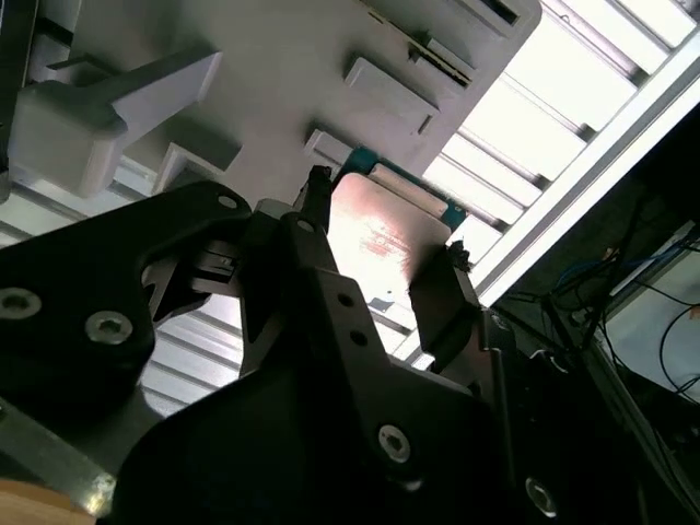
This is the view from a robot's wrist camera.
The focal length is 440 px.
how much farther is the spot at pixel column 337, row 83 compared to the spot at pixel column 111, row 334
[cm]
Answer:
19.1
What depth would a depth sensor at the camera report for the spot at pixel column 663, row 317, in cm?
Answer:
123.5
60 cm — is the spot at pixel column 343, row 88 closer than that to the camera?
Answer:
Yes
